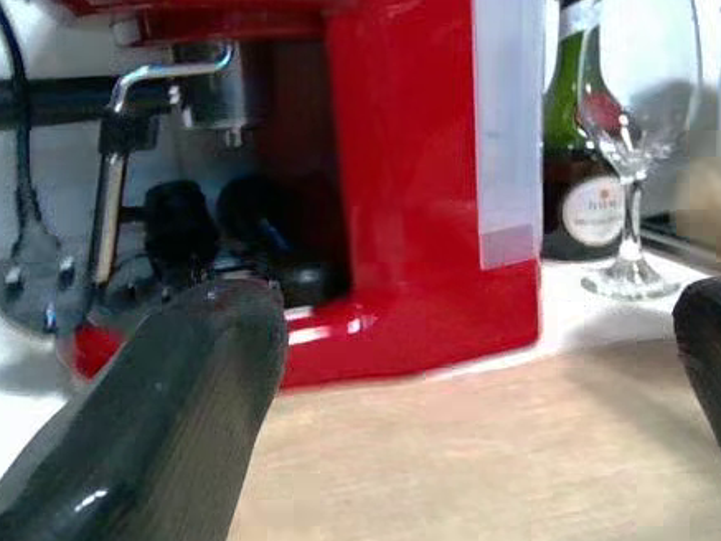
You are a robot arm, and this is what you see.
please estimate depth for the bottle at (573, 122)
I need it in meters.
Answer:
0.457m
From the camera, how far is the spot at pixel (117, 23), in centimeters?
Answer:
31.2cm
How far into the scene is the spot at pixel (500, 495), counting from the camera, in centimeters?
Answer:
23.8cm
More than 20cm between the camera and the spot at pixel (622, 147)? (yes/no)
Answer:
yes
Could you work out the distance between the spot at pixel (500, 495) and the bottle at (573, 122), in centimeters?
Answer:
30.4cm
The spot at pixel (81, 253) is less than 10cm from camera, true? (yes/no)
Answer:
no
